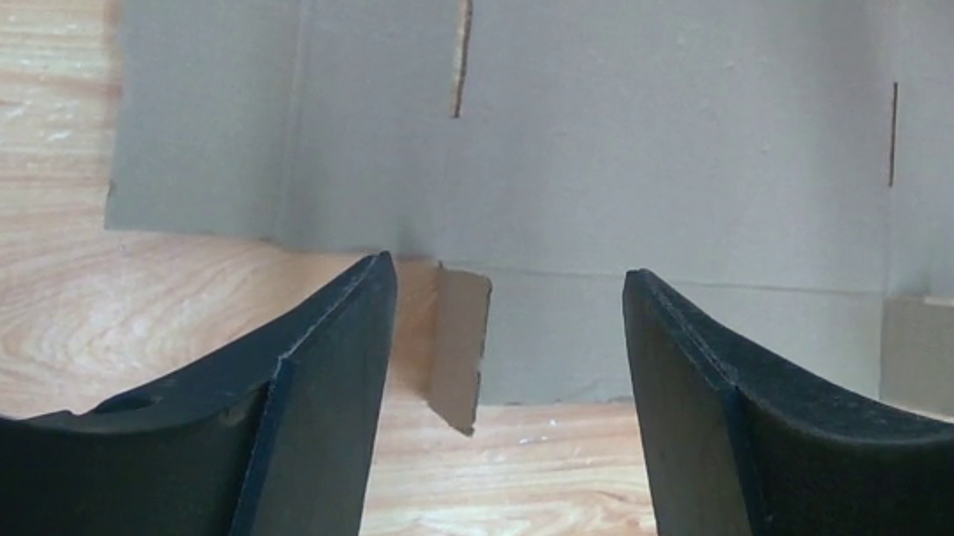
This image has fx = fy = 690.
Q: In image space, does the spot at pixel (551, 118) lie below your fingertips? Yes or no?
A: No.
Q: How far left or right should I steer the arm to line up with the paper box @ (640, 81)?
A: 2.3 inches to the right.
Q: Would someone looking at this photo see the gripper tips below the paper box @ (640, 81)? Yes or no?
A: Yes.
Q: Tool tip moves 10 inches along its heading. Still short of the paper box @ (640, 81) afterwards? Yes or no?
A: No.
